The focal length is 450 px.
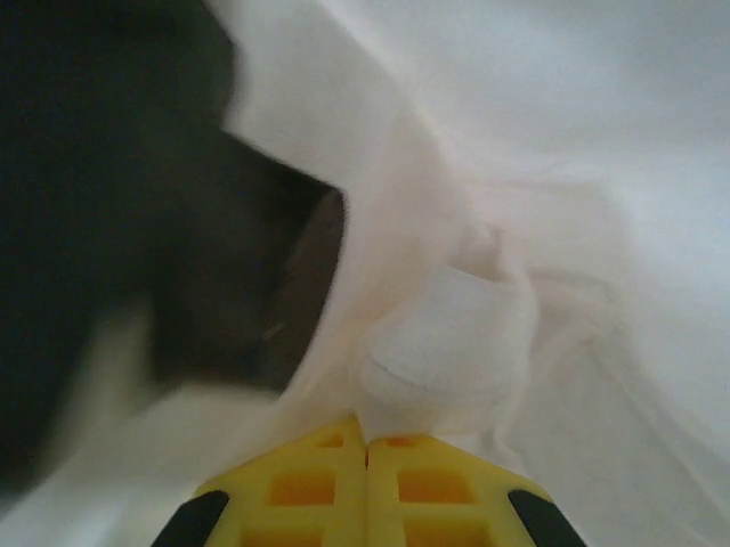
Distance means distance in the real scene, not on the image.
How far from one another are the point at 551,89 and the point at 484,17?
72 mm

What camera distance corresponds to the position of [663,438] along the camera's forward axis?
193 mm

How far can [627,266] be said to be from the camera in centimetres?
22.1

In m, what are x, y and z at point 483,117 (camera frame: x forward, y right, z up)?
(0.270, 0.075, 0.095)

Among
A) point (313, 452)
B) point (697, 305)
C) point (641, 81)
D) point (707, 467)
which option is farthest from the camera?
point (641, 81)

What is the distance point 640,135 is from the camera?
0.782 ft

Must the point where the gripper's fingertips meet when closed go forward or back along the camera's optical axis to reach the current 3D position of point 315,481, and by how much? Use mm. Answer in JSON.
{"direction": "back", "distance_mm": 22}

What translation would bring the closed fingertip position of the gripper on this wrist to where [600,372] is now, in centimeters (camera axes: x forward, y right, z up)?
(11.6, 11.2, -1.1)

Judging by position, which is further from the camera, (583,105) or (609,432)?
(583,105)

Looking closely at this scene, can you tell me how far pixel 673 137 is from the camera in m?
0.233

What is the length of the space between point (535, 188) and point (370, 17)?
0.580 feet

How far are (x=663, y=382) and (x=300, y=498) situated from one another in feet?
0.650

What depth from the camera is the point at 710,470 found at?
0.187 meters

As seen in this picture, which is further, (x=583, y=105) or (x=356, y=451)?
(x=583, y=105)

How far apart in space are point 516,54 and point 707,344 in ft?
0.635

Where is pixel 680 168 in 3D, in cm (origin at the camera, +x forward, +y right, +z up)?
(22.8, 16.5, 5.5)

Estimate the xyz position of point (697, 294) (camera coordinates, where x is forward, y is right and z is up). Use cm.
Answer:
(21.1, 16.0, -0.9)

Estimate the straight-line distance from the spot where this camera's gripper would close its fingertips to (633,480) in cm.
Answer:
15.9

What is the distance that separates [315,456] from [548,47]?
28.5 centimetres

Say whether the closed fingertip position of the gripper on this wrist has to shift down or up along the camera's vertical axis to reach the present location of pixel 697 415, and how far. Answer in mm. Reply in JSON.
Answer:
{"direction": "down", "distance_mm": 27}

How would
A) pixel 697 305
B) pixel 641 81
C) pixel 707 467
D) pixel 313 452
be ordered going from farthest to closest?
pixel 641 81
pixel 697 305
pixel 707 467
pixel 313 452

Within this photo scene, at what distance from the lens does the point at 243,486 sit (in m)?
0.065

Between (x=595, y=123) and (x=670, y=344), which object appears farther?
(x=595, y=123)

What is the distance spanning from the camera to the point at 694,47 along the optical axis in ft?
0.793

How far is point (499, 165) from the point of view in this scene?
0.847 ft

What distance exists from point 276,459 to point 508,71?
0.900 ft

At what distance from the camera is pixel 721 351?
0.202 meters
